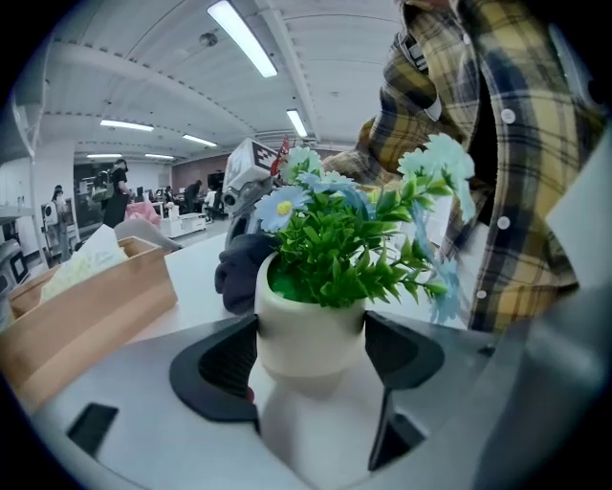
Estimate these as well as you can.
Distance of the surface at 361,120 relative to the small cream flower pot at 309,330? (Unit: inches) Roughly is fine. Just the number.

163

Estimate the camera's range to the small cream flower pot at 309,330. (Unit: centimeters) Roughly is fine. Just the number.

7

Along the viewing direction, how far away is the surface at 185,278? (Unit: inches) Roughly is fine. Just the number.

7

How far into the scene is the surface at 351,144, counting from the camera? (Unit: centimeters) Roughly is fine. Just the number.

399

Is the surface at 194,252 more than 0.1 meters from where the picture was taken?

Yes

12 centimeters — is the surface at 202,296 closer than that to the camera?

No

